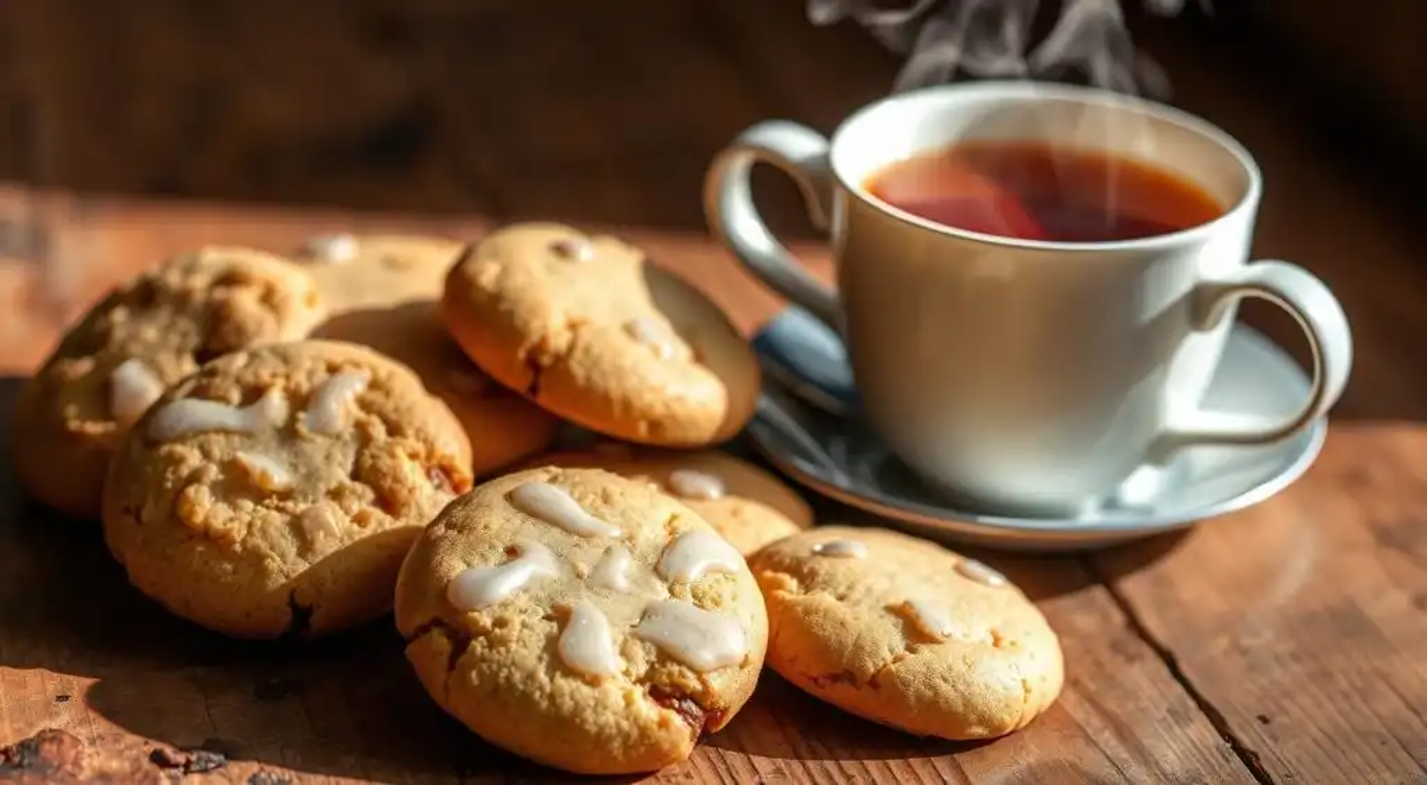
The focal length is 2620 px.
[request] How long is the saucer @ (893, 492), measured along its longest visible side?
Options: 12.7 cm | 26.8 cm | 18.5 cm | 8.8 cm
[reply] 12.7 cm
[request] How wide is the glazed cookie @ (583, 619) from the gripper's point of view?
Options: 10.5 cm | 6.9 cm
[reply] 6.9 cm
[request] Give me the depth of the white teacup @ (1030, 310).
Options: 54.9 cm | 33.8 cm | 144.9 cm | 89.2 cm
[reply] 54.9 cm
[request] Tell me the actual length of the white teacup @ (1030, 310).
Options: 7.6 cm | 14.3 cm
[reply] 14.3 cm
